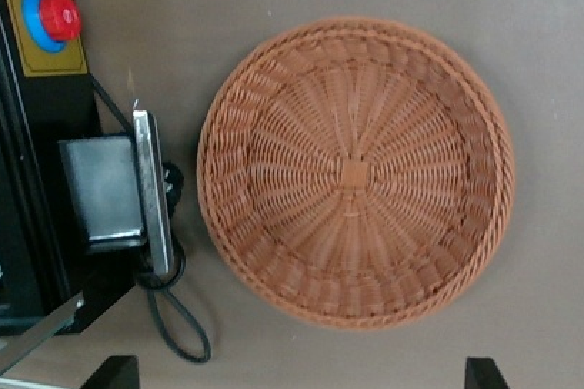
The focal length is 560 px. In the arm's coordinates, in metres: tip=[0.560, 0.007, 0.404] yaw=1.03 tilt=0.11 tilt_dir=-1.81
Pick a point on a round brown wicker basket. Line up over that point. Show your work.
Round brown wicker basket: pixel (359, 182)
Spot straight below the gripper: (375, 161)
Offset right in the picture: about -0.015 m
Offset up in the picture: about -0.021 m
Picture right, in the arm's axes = (cos(yaw), sin(yaw)) = (cos(1.03), sin(1.03)) = (0.515, 0.857)
Picture up, in the arm's axes = (-sin(yaw), cos(yaw)) = (-0.857, 0.515)
Move = offset right * picture right + offset up * picture up = -0.015 * (0.515, 0.857) + (-0.021) * (-0.857, 0.515) = (0.010, -0.024) m
Goal = tip + move = (0.560, 0.007) + (0.010, -0.024) = (0.570, -0.017) m
Distance to move = sqrt(0.010^2 + (-0.024)^2) = 0.026 m
Lined up already (within 0.02 m)? 0.026 >= 0.02, so no
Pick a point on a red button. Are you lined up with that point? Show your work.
Red button: pixel (60, 17)
Spot straight below the gripper: (375, 161)
Offset right in the picture: about -0.269 m
Offset up in the picture: about 0.133 m
Picture right, in the arm's axes = (cos(yaw), sin(yaw)) = (cos(1.03), sin(1.03)) = (0.515, 0.857)
Picture up, in the arm's axes = (-sin(yaw), cos(yaw)) = (-0.857, 0.515)
Move = offset right * picture right + offset up * picture up = -0.269 * (0.515, 0.857) + 0.133 * (-0.857, 0.515) = (-0.253, -0.162) m
Goal = tip + move = (0.560, 0.007) + (-0.253, -0.162) = (0.307, -0.155) m
Distance to move = sqrt((-0.253)^2 + (-0.162)^2) = 0.300 m
Lined up (within 0.02 m)? 0.300 >= 0.02, so no
